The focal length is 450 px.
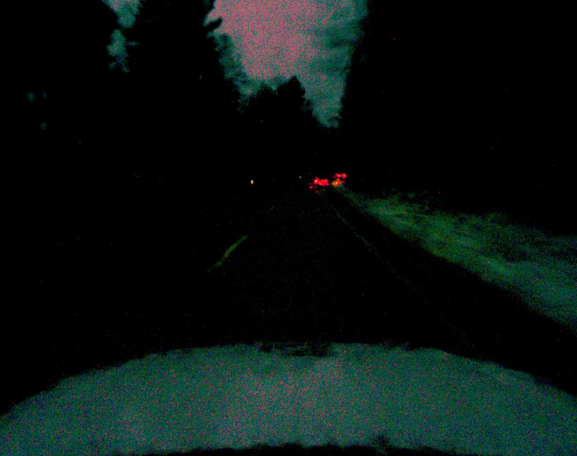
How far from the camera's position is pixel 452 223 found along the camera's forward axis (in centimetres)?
1318

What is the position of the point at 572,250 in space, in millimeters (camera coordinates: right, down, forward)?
(5129, 361, 8100)

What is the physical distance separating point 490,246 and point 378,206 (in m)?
11.2

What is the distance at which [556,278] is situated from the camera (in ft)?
21.6

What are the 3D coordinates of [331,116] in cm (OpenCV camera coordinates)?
(563, -1322, 5277)

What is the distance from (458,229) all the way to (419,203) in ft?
22.3

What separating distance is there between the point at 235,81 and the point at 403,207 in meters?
44.3

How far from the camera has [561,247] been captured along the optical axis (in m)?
8.50

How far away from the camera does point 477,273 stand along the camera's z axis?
6994 mm

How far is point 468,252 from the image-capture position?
815 cm

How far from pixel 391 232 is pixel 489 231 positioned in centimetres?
240

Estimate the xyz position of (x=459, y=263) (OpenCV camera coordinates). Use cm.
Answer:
(282, 53, 736)

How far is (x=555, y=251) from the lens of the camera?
8189 millimetres

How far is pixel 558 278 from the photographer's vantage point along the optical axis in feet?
22.2

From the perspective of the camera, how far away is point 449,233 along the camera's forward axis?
11.7 metres

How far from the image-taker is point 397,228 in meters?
12.0
